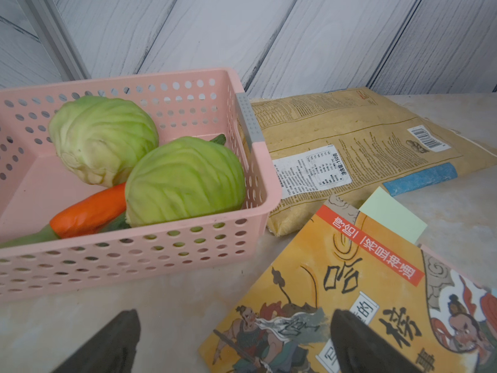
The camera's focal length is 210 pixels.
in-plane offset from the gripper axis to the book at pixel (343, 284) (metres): 0.09 right, then 0.04 down
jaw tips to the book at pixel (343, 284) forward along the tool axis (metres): 0.05
